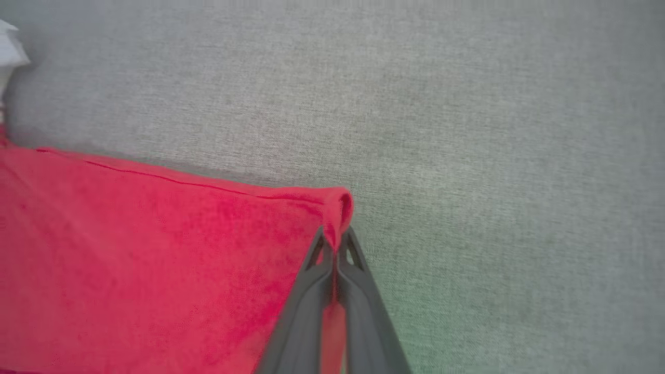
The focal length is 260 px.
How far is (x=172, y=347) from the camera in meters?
0.12

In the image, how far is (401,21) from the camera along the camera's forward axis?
0.17 metres

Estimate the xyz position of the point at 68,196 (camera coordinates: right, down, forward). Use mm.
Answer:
(-149, 6, 139)

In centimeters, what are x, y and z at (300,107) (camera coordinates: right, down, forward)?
(-1.9, -4.7, 15.5)

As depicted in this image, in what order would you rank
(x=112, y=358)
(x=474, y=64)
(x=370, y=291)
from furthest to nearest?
(x=474, y=64) > (x=112, y=358) > (x=370, y=291)

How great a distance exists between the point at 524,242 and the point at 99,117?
0.27 m

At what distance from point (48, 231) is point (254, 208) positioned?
0.391ft

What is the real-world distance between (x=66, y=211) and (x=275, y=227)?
0.12 m

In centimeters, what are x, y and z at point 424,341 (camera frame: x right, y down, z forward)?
(4.7, 7.9, 12.8)

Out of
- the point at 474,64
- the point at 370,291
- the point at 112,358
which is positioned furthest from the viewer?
the point at 474,64

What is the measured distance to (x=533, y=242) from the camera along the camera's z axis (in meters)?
0.13

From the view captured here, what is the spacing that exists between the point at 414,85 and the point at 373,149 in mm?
48

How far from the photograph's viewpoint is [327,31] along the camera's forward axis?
0.17m

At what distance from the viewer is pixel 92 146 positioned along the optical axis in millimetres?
159

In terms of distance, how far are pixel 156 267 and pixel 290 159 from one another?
0.09 meters

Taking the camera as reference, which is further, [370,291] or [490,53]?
[490,53]

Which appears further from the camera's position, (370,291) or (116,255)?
(116,255)

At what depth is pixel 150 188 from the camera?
138mm

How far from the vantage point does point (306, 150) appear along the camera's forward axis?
149mm

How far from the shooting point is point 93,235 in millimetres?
134

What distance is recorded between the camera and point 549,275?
0.13 m

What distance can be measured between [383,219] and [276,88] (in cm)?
10.3

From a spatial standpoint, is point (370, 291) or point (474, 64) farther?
point (474, 64)
